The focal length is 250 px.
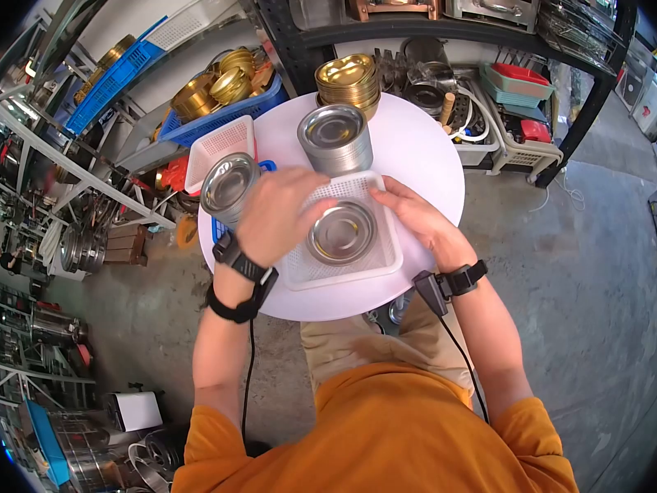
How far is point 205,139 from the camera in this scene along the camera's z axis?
1.779ft

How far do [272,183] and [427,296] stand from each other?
0.254 meters

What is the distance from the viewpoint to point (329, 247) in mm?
427

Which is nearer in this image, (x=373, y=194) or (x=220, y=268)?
(x=220, y=268)

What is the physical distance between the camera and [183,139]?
2.680 feet

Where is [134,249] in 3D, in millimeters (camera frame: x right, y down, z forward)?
(-1392, 25, 1415)

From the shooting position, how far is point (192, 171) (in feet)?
1.650

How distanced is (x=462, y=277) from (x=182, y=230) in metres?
1.612

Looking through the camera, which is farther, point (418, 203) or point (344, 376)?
point (344, 376)

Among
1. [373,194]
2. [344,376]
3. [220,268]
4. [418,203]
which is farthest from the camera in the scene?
[344,376]

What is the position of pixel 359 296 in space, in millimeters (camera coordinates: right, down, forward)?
(49, 81, 400)

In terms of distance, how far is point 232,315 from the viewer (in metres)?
0.276

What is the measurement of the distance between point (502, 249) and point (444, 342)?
2.592 ft

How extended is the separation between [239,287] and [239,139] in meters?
0.450

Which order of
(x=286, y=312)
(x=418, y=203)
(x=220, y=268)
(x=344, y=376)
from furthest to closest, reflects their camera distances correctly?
(x=344, y=376)
(x=286, y=312)
(x=418, y=203)
(x=220, y=268)

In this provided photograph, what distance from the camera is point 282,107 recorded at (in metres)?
0.628

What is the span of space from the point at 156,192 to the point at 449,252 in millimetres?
1836

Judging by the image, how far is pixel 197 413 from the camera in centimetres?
23.7

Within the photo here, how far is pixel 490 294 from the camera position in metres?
0.293

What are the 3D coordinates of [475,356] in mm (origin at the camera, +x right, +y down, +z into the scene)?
(216, 163, 301)

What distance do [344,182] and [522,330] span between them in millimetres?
1073

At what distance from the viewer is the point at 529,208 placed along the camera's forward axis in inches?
38.45
